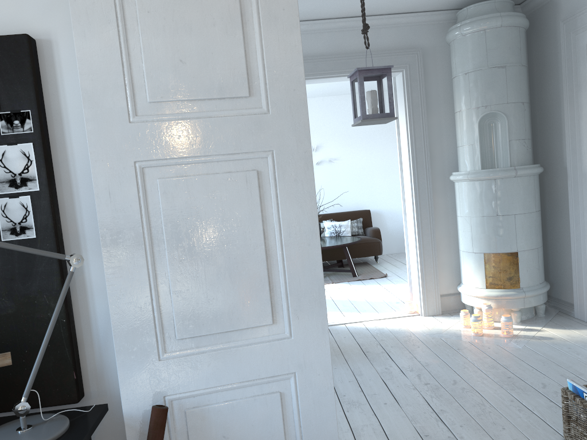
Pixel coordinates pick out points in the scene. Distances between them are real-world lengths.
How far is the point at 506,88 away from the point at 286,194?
3345mm

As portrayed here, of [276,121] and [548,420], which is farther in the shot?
[548,420]

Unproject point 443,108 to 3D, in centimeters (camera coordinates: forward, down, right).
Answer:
(478, -114, 142)

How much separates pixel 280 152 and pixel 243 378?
0.72m

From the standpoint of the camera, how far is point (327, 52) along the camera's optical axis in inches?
183

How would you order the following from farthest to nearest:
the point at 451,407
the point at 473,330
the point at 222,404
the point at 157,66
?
the point at 473,330 > the point at 451,407 > the point at 222,404 > the point at 157,66

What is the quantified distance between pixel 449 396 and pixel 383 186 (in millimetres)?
6019

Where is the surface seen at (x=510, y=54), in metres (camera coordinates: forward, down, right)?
(4.21, -1.45, 1.80)

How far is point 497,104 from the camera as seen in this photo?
424 cm

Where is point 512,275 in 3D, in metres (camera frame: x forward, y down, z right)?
(4.31, 0.39, 1.86)

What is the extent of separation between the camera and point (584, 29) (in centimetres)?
389

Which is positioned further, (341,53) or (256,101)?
(341,53)

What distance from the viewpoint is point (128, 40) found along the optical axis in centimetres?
148

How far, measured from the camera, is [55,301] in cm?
161

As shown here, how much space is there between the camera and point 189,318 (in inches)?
61.4

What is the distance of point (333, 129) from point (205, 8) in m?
7.30

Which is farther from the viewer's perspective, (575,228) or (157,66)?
(575,228)

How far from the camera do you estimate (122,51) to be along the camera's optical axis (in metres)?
1.47

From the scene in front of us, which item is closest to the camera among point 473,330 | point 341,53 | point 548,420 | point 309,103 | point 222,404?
point 222,404

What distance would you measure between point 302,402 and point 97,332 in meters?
0.72

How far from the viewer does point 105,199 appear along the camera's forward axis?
148 centimetres

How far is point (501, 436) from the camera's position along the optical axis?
8.49 ft

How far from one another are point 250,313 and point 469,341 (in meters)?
2.95
